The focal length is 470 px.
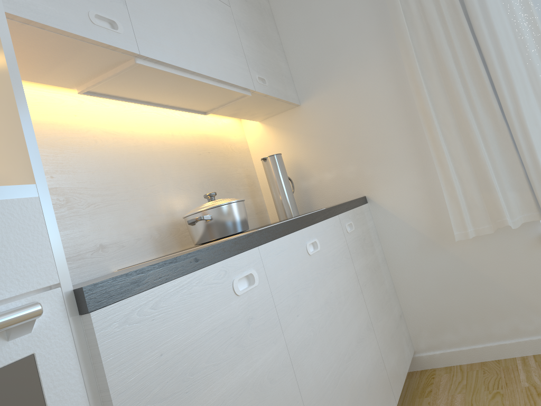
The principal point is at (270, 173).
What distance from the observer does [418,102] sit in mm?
2357

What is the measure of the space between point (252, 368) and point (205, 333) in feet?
0.62

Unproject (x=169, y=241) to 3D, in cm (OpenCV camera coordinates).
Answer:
(-40, 27, 188)

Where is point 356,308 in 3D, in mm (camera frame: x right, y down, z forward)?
(339, 529, 1833)

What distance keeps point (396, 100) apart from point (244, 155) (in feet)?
2.97

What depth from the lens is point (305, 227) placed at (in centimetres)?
161

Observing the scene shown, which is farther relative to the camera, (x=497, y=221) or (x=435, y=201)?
(x=435, y=201)

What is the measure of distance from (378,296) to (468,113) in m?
0.97

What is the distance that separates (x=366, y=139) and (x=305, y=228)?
108 centimetres

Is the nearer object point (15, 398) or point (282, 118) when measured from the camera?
point (15, 398)

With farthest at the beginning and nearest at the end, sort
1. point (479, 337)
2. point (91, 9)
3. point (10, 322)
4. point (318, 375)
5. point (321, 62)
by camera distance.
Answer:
1. point (321, 62)
2. point (479, 337)
3. point (318, 375)
4. point (91, 9)
5. point (10, 322)

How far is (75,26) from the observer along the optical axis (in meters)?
1.18

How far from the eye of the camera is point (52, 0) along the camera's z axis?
1.14 metres

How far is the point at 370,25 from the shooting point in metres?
2.51

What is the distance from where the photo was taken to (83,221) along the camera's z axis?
1518mm

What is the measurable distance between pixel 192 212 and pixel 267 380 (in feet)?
2.83

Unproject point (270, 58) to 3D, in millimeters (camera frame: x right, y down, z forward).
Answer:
(1, -602, 2460)

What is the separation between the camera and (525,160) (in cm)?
212

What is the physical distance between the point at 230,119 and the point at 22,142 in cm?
201

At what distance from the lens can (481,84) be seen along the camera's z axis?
7.31 ft

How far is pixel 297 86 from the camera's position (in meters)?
2.68

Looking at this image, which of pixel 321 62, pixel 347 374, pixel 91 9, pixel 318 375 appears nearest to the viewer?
pixel 91 9

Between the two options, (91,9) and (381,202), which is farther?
(381,202)
